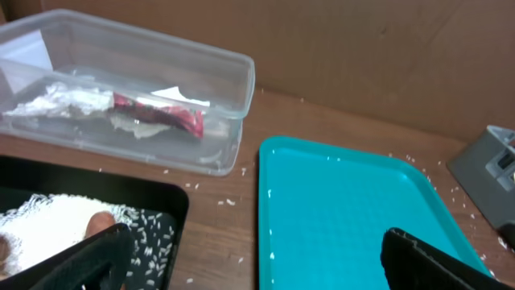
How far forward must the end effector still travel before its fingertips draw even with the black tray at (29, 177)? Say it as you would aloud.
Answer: Fifteen centimetres.
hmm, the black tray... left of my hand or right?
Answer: Left.
